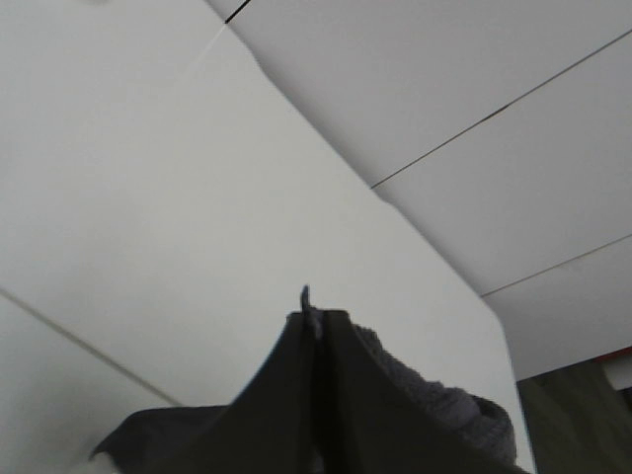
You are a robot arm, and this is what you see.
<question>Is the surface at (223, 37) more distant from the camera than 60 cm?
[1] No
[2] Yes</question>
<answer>[2] Yes</answer>
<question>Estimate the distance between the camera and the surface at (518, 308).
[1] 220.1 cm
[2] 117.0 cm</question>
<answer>[2] 117.0 cm</answer>
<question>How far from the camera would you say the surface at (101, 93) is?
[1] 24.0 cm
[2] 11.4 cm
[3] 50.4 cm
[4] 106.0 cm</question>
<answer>[3] 50.4 cm</answer>
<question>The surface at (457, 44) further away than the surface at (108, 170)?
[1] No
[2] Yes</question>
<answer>[2] Yes</answer>
